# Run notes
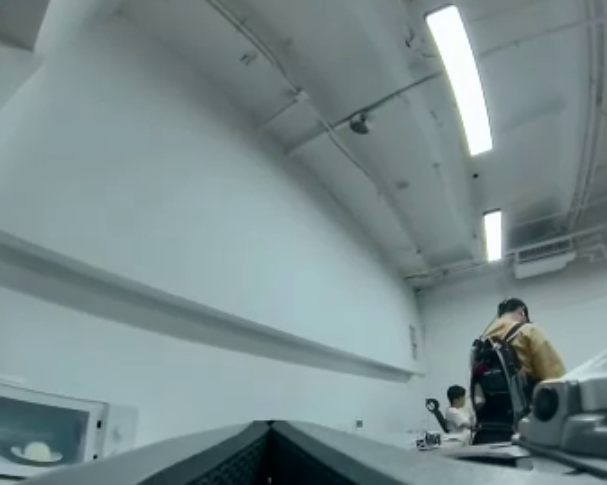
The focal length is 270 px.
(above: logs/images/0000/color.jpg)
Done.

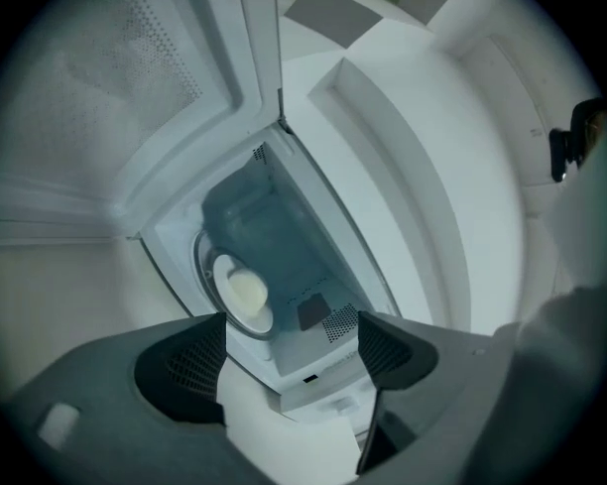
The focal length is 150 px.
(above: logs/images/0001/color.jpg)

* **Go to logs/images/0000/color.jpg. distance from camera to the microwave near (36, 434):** 0.41 m
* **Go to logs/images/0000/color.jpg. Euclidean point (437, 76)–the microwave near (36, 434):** 2.87 m
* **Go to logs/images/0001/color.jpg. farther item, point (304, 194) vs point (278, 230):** Point (278, 230)
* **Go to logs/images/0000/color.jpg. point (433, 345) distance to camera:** 4.35 m
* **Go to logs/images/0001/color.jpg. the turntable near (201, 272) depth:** 0.18 m
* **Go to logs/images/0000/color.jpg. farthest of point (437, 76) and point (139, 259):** Point (437, 76)
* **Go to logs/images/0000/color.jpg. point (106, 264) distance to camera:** 0.88 m
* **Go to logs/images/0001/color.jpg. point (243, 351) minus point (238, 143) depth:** 0.04 m
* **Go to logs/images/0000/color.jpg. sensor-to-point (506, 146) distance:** 2.70 m
